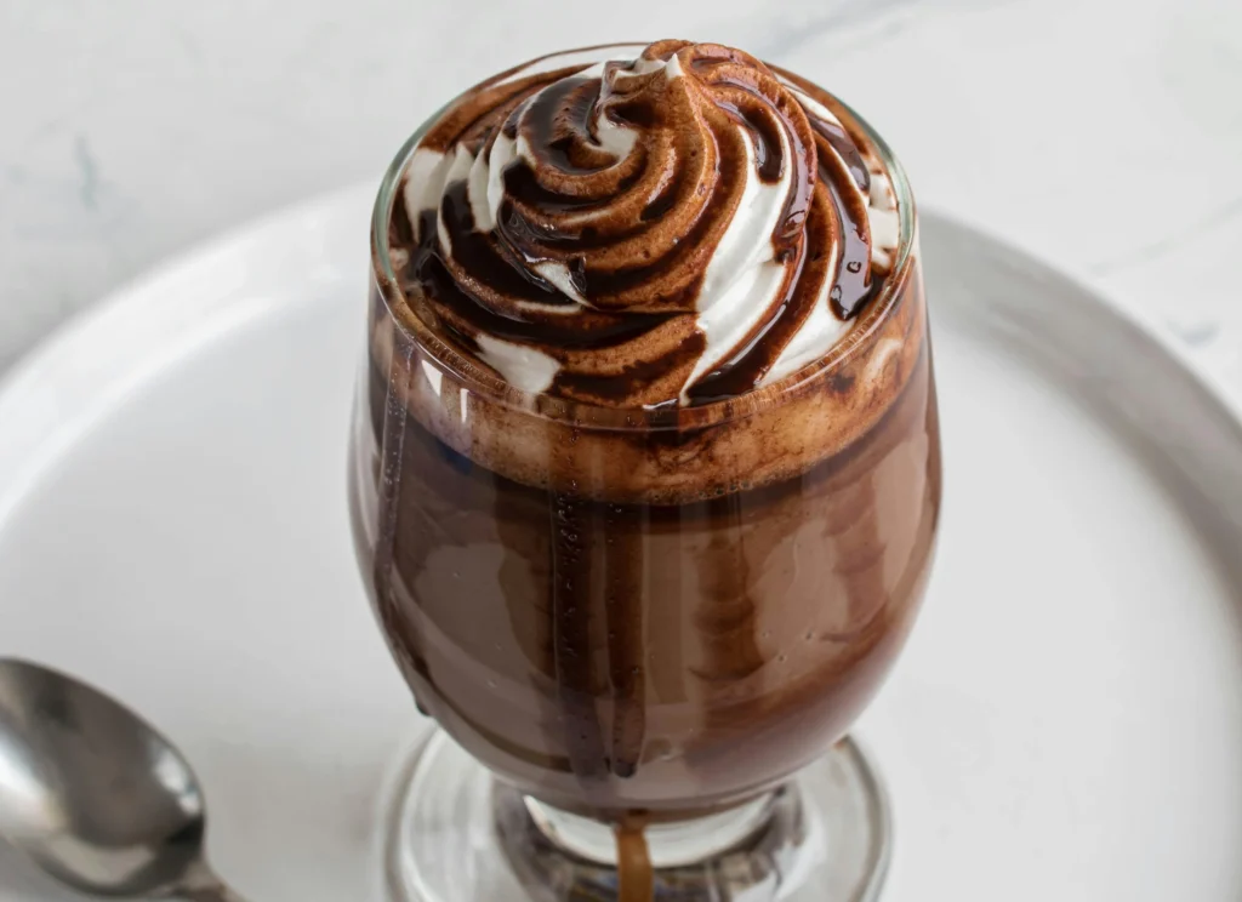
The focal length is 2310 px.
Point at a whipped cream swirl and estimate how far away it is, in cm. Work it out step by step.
Location: (643, 223)
Endpoints: (391, 234), (896, 220)
Size in pixels = √((896 - 391)² + (234 - 220)²) = 505 px
Physical size ≈ 6.8 cm
Depth = focal length × physical size / size in pixels = 2310 × 6.8 / 505 = 31.1 cm
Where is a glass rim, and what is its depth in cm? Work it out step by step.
Location: (662, 411)
Endpoints: (382, 300), (889, 314)
Size in pixels = √((889 - 382)² + (314 - 300)²) = 507 px
Physical size ≈ 6.6 cm
Depth = focal length × physical size / size in pixels = 2310 × 6.6 / 507 = 30.1 cm
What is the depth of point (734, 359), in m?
0.298
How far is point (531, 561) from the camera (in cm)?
31.2
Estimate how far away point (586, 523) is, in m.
0.305
